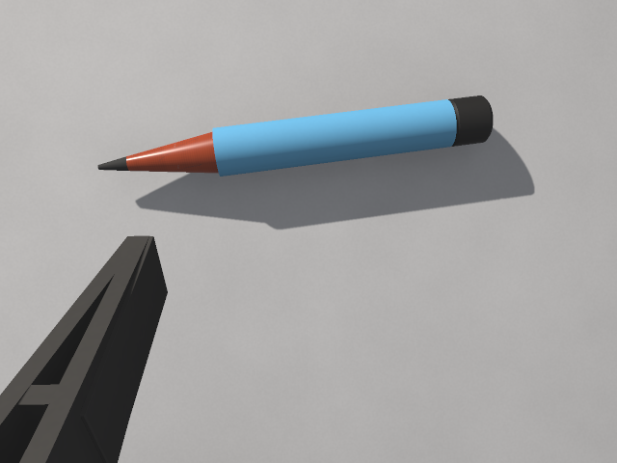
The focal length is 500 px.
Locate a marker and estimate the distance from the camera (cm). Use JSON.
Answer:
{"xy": [320, 139], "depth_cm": 13.6}

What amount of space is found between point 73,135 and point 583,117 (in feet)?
0.503

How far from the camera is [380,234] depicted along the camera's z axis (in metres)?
0.151

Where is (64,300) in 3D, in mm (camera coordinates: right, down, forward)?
(-70, 20, 144)

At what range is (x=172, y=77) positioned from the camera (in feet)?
0.483

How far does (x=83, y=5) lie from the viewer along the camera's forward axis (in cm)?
14.6

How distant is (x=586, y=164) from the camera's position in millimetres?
156

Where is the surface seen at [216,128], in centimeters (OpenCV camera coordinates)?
(-2.5, -2.8, 13.8)

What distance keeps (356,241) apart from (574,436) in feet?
0.295

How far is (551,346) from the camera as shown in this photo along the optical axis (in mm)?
154

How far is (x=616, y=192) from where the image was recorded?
0.513ft

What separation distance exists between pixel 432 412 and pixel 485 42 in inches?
4.46

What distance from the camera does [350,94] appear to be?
0.151m

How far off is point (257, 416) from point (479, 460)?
2.69 inches

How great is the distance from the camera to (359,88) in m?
0.151
